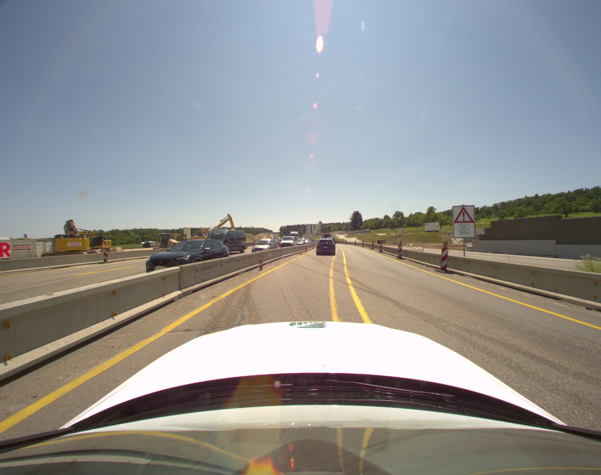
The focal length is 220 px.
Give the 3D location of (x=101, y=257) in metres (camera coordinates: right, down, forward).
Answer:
(-16.07, 1.67, 17.79)

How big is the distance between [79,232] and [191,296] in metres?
44.1

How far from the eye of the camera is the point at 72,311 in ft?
10.4

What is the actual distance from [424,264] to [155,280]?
542 inches

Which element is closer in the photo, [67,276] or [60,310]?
[60,310]

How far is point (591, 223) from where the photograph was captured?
24646 mm

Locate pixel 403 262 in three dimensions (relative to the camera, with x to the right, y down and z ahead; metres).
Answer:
(6.62, 1.76, 15.11)

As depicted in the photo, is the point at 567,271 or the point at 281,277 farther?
the point at 281,277

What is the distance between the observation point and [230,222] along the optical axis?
52.5 meters

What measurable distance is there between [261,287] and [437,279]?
21.5ft

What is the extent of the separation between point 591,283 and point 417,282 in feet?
12.1

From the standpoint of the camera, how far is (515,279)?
7159 mm

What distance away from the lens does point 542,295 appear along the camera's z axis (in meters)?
6.12

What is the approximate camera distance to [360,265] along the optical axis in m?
12.7

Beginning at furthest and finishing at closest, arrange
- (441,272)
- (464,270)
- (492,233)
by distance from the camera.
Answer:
(492,233) > (441,272) > (464,270)

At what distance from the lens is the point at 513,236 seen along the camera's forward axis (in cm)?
3248

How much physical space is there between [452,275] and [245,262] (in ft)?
30.0

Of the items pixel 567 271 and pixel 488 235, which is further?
pixel 488 235

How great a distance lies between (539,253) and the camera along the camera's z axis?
1147 inches

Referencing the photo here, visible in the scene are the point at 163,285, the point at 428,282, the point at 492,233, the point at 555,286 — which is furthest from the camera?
the point at 492,233

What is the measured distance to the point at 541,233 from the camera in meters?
29.2

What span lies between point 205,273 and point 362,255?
54.0ft

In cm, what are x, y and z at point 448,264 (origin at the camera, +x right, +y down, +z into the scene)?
(705, 136, 1103)
